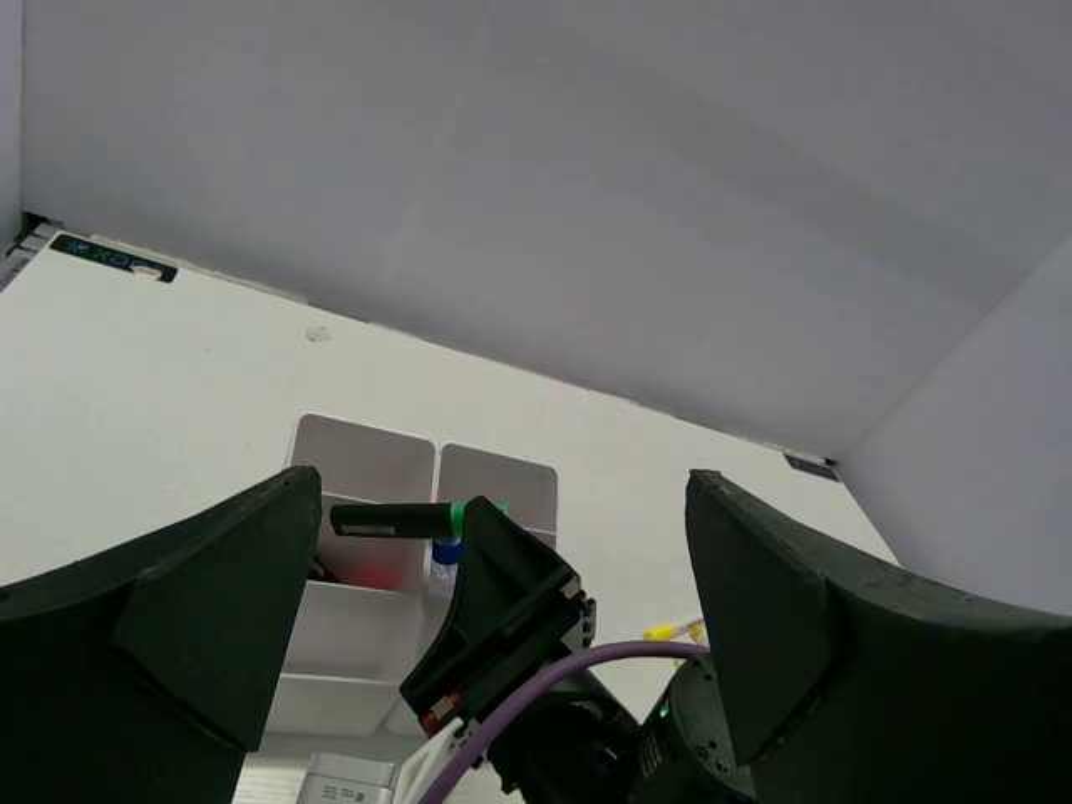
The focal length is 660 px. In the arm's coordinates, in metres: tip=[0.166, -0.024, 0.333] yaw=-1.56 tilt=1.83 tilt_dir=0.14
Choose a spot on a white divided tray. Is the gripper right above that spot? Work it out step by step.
White divided tray: pixel (365, 627)
Spot straight below the gripper: below the image
Gap right in the image: about 0.026 m
Gap up in the image: about 0.151 m
Image right, in the arm's axes = (cos(yaw), sin(yaw)) = (cos(-1.56), sin(-1.56)) = (0.011, -1.000)
Image up, in the arm's axes = (-sin(yaw), cos(yaw)) = (1.000, 0.011)
Move = gap right * image right + gap up * image up = 0.026 * (0.011, -1.000) + 0.151 * (1.000, 0.011) = (0.151, -0.024) m
Target = tip + move = (0.166, -0.024) + (0.151, -0.024) = (0.317, -0.048) m
Length of the move = sqrt(0.151^2 + (-0.024)^2) = 0.153 m
Lined up (within 0.02 m)? 0.153 >= 0.02, so no
